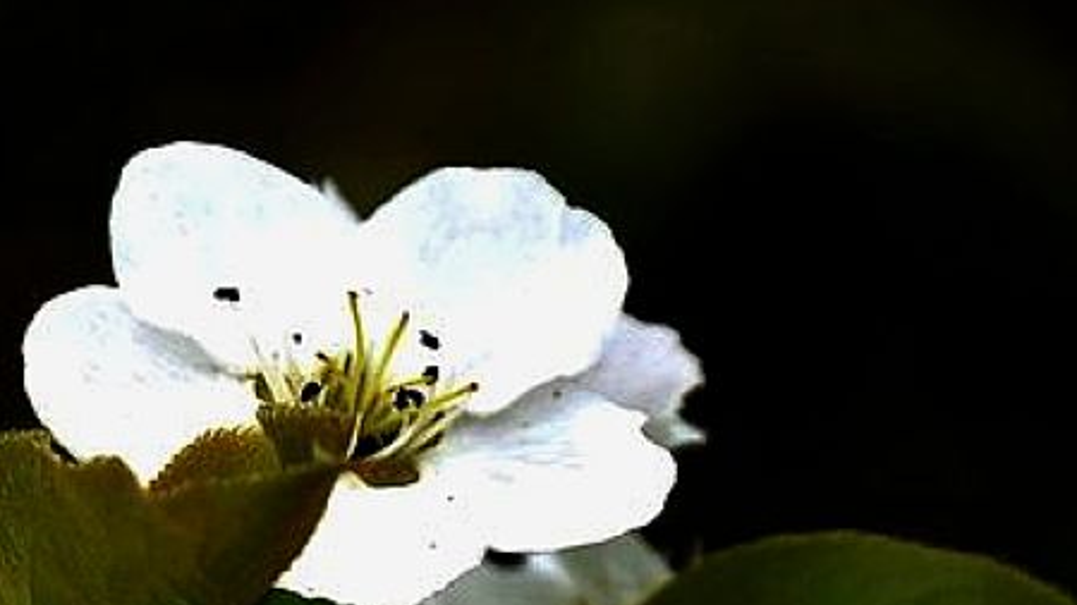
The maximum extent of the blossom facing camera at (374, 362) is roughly 33 mm.
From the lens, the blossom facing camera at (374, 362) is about 255 mm away.
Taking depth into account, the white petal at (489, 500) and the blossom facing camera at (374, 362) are 16 mm apart.
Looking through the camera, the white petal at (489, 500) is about 241 mm away.
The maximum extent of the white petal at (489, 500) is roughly 19 mm.
